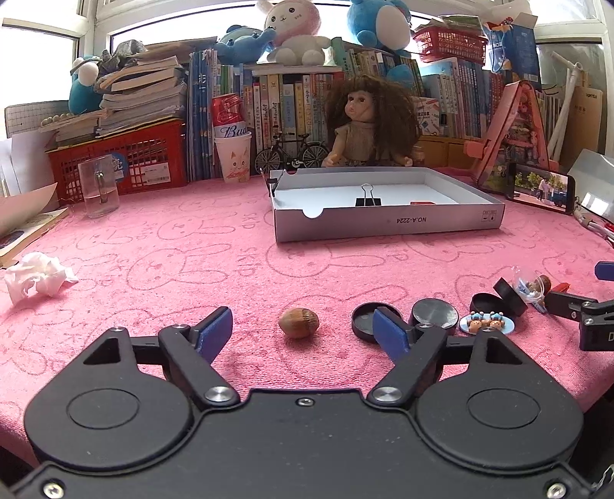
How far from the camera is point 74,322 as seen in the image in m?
0.169

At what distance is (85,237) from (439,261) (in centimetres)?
45.6

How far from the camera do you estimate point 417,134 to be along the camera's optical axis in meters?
0.531

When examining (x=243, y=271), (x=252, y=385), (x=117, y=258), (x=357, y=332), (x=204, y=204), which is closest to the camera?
(x=252, y=385)

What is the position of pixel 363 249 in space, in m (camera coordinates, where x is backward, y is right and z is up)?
(-0.277, 0.056, -0.008)

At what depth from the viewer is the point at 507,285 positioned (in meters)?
0.168

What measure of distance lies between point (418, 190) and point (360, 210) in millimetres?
251

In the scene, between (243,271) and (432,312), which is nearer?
(432,312)

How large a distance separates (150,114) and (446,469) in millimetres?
656

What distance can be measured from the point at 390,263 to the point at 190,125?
52.7 cm

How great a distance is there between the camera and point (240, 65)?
540 mm

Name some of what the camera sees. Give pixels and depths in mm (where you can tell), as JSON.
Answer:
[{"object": "black binder clip", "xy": [367, 199]}, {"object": "brown acorn-like nut", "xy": [298, 323], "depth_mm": 163}, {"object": "small blue bear charm", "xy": [486, 324]}, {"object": "grey cardboard tray", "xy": [388, 225], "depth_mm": 299}, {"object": "closed black round case", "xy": [436, 312], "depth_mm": 172}, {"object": "open black round lid", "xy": [365, 326], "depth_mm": 176}]

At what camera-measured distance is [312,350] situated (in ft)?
0.532

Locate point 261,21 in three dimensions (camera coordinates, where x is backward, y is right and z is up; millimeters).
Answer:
(-629, -124, 626)

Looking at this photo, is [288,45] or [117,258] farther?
[288,45]

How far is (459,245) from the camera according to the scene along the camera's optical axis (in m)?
0.283

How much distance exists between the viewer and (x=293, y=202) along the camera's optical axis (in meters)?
0.414

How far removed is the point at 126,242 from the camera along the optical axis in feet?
1.009
